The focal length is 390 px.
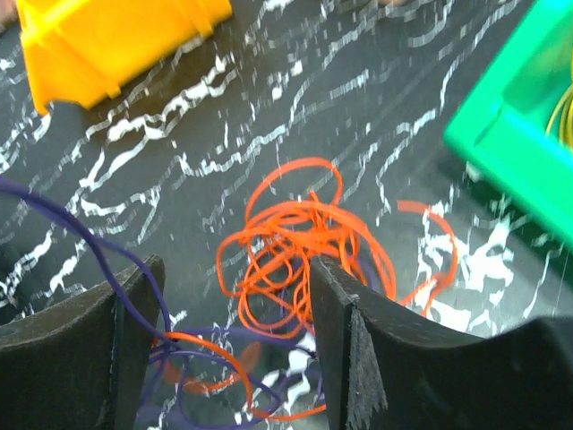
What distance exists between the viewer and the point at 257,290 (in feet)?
0.74

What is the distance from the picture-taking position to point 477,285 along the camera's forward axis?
0.647 feet

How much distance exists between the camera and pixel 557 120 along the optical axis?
8.18 inches

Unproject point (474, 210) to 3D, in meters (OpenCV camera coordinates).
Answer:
(0.097, -0.002, 0.209)

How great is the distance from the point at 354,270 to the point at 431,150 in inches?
3.15

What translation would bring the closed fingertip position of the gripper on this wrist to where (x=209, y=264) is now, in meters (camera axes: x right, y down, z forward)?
(-0.028, 0.012, 0.092)

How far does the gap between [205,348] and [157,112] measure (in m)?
0.18

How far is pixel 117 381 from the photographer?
0.09m

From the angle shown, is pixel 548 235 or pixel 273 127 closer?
pixel 548 235

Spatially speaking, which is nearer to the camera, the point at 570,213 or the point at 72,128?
the point at 570,213

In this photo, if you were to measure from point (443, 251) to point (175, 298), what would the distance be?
15.7 cm

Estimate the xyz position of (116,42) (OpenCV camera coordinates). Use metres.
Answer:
(-0.124, -0.126, 0.274)

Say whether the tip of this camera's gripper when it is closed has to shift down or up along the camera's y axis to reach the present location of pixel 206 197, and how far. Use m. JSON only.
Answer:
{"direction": "up", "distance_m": 0.031}

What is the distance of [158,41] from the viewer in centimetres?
29.2

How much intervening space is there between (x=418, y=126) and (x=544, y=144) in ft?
0.25

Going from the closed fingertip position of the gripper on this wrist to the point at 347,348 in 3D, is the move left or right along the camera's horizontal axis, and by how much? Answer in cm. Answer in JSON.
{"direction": "right", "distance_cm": 3.5}

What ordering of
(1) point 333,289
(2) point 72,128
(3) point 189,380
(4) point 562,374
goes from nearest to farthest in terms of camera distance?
(4) point 562,374 < (1) point 333,289 < (3) point 189,380 < (2) point 72,128

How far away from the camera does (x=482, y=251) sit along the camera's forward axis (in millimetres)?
202

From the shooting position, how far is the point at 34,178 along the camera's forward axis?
1.015 ft

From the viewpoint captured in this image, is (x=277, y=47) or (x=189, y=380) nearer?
(x=189, y=380)

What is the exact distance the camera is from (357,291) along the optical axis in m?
0.10

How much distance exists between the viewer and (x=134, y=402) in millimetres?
107

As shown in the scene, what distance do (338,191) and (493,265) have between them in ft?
0.29

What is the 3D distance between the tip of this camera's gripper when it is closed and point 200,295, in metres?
0.10

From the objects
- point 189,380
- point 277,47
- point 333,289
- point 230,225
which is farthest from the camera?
point 277,47

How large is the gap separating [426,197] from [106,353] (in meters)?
0.18

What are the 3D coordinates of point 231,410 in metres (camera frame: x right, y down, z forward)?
(-0.030, 0.107, 0.209)
